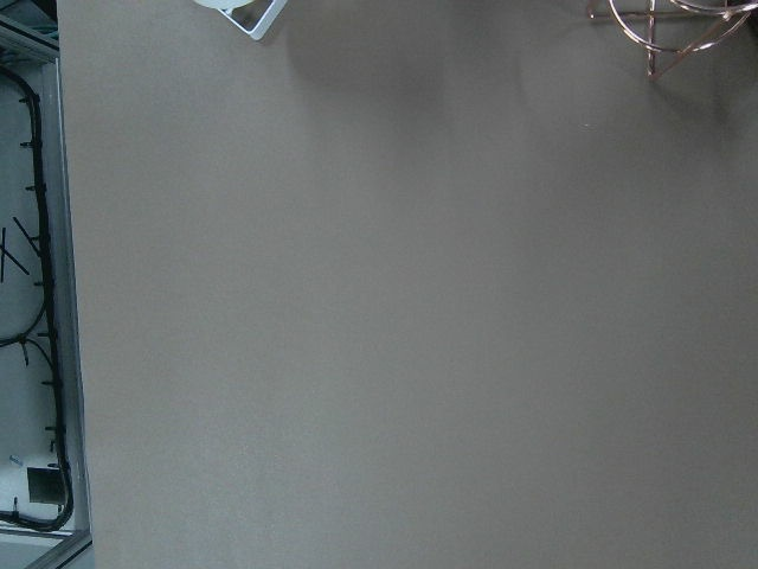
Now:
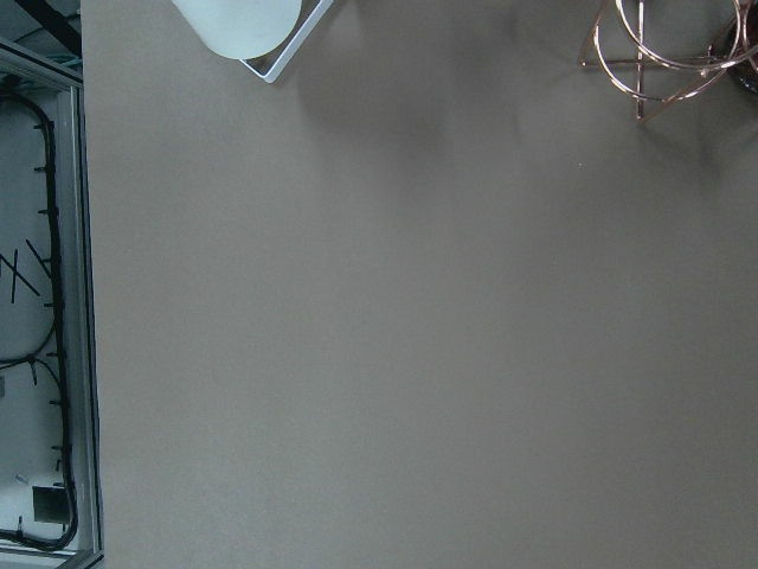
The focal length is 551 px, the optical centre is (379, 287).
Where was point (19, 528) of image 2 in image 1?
[15, 508]
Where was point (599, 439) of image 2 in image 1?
[605, 414]
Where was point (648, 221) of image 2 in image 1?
[659, 184]
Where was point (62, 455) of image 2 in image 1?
[56, 436]
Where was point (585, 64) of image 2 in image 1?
[594, 16]
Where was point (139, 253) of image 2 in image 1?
[121, 223]
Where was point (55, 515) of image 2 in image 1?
[50, 495]
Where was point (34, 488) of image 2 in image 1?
[29, 470]
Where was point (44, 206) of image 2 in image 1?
[31, 183]
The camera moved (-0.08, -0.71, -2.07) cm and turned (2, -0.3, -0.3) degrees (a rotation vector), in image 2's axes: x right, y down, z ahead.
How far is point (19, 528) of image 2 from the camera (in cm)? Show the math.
In image 1: (15, 508)
Lens distortion: small
Without the rotation = (15, 508) rotated by (-2, 0.3, 0.3) degrees = (13, 528)
Shift in x = 13 − 19 = -6 px, too small to triangulate
Depth by eye ≈ 127.8 cm
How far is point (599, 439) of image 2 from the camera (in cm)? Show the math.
In image 1: (605, 414)
Lens distortion: small
Without the rotation = (605, 414) rotated by (-2, 0.3, 0.3) degrees = (610, 436)
Shift in x = 610 − 599 = 11 px
Pixels from centre = 610 − 379 = 231 px
Depth = (focal length × move right − pixels from centre × move ahead) ÷ shift = (551 × (-0.08) − 231 × (-2.07)) ÷ 11 = (-44.08 − (-478.17)) ÷ 11 = 434.09 ÷ 11 = 39.5 cm
